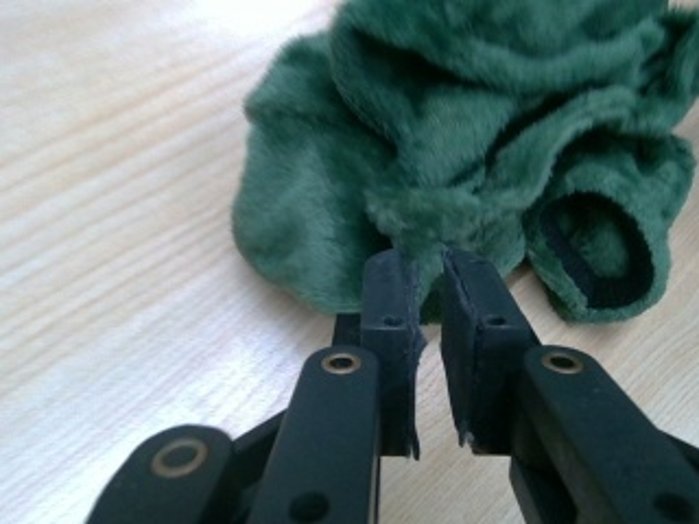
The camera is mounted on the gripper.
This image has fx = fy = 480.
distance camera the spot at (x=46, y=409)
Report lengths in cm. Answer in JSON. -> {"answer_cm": 14.3}
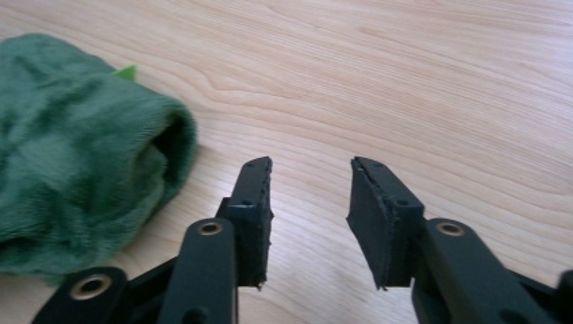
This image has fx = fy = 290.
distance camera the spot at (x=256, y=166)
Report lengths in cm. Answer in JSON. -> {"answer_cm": 10.1}
